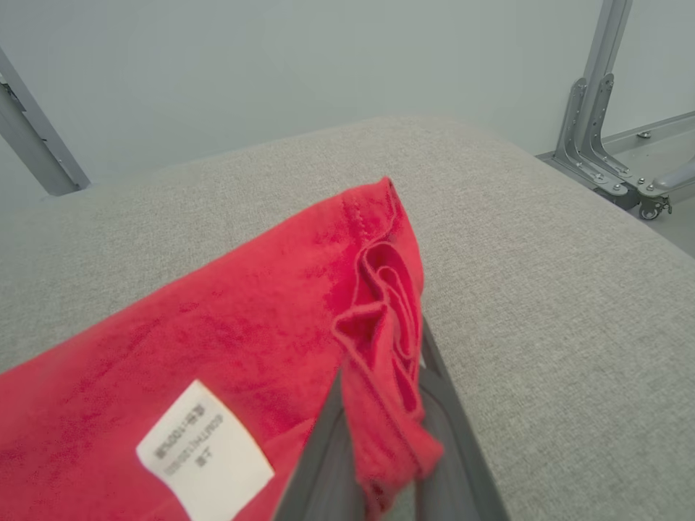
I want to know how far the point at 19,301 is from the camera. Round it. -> 20 cm
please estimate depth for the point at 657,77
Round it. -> 74 cm
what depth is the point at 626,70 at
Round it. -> 71 cm
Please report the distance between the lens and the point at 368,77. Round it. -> 62 cm
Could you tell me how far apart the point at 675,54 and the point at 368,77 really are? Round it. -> 69 cm
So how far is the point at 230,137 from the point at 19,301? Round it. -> 48 cm
